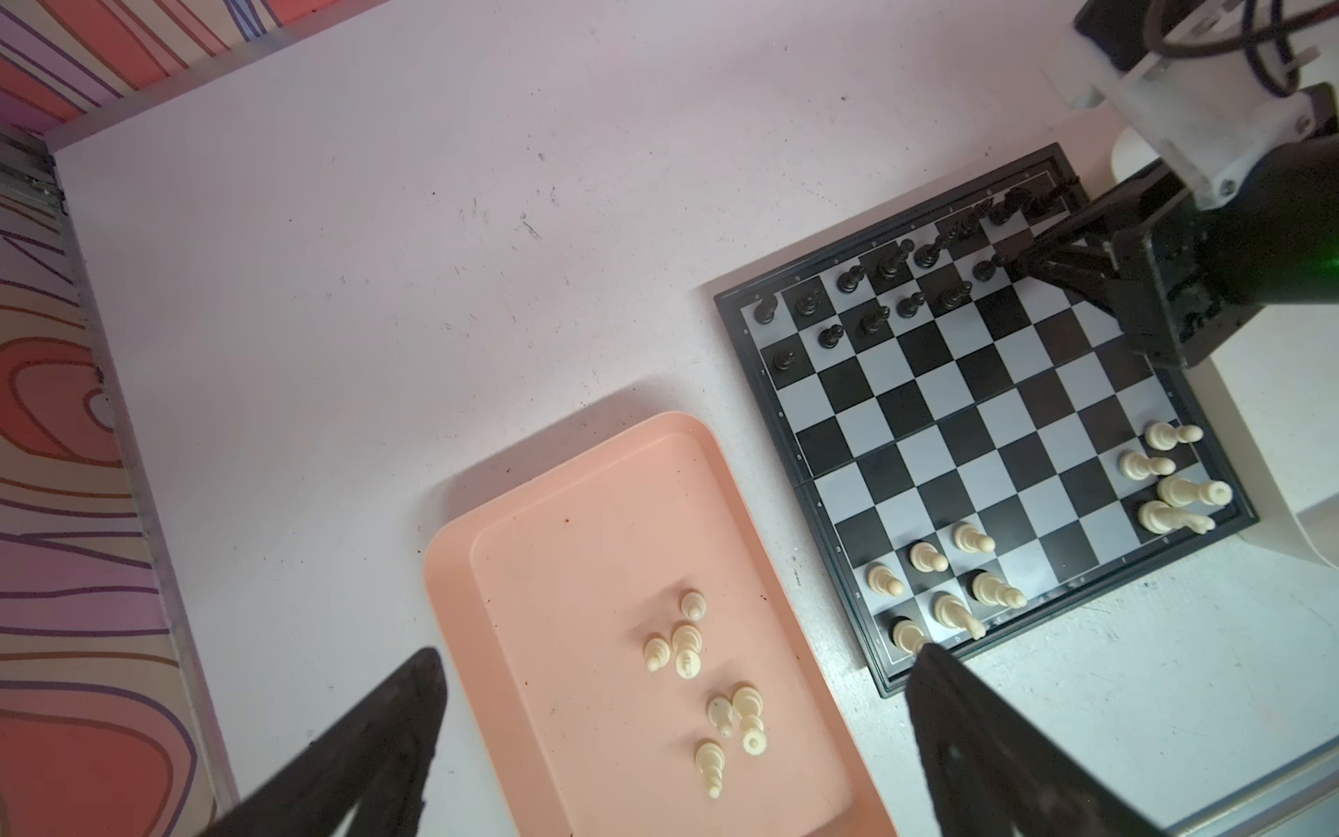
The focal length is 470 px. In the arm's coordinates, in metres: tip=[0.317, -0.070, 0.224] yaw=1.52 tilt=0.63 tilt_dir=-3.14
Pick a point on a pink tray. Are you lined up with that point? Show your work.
Pink tray: pixel (560, 573)
Going straight down, the gripper lands at: (679, 555)
Error right in the image ≈ -0.078 m
Error up in the image ≈ -0.010 m
Image right, in the arm's axes = (cos(yaw), sin(yaw)) = (cos(1.52), sin(1.52)) = (0.051, 0.999)
Image up, in the arm's axes = (-sin(yaw), cos(yaw)) = (-0.999, 0.051)
Move = error right * image right + error up * image up = -0.078 * (0.051, 0.999) + (-0.010) * (-0.999, 0.051) = (0.006, -0.078) m
Target = tip + move = (0.317, -0.070) + (0.006, -0.078) = (0.323, -0.148) m
Length of the move = sqrt(0.006^2 + (-0.078)^2) = 0.078 m
Lined up (within 0.02 m)? 0.078 >= 0.02, so no
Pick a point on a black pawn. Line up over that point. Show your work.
Black pawn: pixel (909, 306)
Going straight down, the gripper lands at: (679, 555)
Error right in the image ≈ 0.144 m
Error up in the image ≈ 0.144 m
Image right, in the arm's axes = (cos(yaw), sin(yaw)) = (cos(1.52), sin(1.52)) = (0.051, 0.999)
Image up, in the arm's axes = (-sin(yaw), cos(yaw)) = (-0.999, 0.051)
Move = error right * image right + error up * image up = 0.144 * (0.051, 0.999) + 0.144 * (-0.999, 0.051) = (-0.137, 0.151) m
Target = tip + move = (0.317, -0.070) + (-0.137, 0.151) = (0.180, 0.081) m
Length of the move = sqrt((-0.137)^2 + 0.151^2) = 0.204 m
Lined up before moving (within 0.02 m)? 0.204 >= 0.02, so no
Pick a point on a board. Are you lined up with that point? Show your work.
Board: pixel (973, 413)
Going straight down, the gripper lands at: (679, 555)
Error right in the image ≈ 0.184 m
Error up in the image ≈ 0.083 m
Image right, in the arm's axes = (cos(yaw), sin(yaw)) = (cos(1.52), sin(1.52)) = (0.051, 0.999)
Image up, in the arm's axes = (-sin(yaw), cos(yaw)) = (-0.999, 0.051)
Move = error right * image right + error up * image up = 0.184 * (0.051, 0.999) + 0.083 * (-0.999, 0.051) = (-0.074, 0.188) m
Target = tip + move = (0.317, -0.070) + (-0.074, 0.188) = (0.243, 0.118) m
Length of the move = sqrt((-0.074)^2 + 0.188^2) = 0.202 m
Lined up (within 0.02 m)? 0.202 >= 0.02, so no
